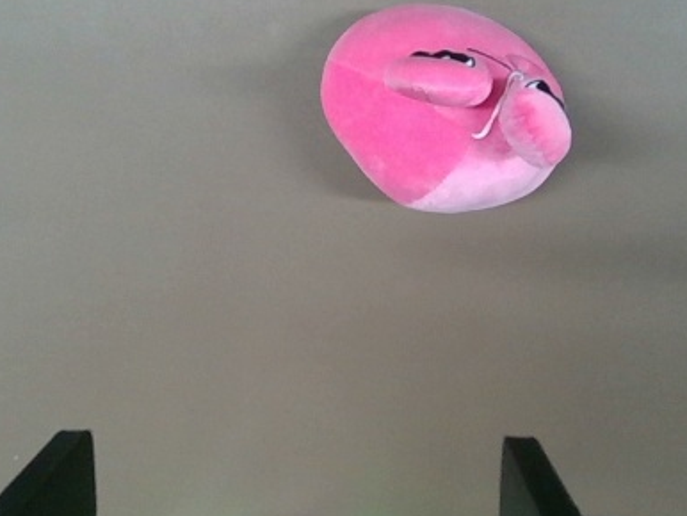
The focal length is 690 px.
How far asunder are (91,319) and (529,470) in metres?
0.58

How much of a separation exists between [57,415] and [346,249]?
13.19 inches

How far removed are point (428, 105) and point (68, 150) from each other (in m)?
0.34

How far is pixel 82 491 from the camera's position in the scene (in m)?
0.15

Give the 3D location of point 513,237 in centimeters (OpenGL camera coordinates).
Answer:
(14.9, 1.8, -60.4)

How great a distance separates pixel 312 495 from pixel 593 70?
47.8 centimetres

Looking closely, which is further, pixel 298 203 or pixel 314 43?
pixel 298 203

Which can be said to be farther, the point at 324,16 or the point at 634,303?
the point at 634,303

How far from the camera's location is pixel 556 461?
2.208ft

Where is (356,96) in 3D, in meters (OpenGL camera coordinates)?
(0.009, 0.112, -0.473)

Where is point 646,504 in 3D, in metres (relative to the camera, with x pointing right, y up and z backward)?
(0.296, -0.240, -0.683)

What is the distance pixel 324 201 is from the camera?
0.60 m

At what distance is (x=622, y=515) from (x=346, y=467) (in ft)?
0.90

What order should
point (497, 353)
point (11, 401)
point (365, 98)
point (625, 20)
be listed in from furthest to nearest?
1. point (11, 401)
2. point (497, 353)
3. point (625, 20)
4. point (365, 98)

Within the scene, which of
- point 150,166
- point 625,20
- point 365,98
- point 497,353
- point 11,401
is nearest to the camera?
point 365,98

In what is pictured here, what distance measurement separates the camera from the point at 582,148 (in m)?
0.58

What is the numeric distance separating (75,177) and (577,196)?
0.44 m

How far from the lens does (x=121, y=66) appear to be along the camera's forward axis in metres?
0.57

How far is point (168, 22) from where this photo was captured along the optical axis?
0.56m

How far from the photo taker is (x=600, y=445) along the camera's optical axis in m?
0.67

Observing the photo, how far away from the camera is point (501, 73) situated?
0.41m

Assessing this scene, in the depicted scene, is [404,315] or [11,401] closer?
[404,315]

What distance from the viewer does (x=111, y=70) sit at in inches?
22.59
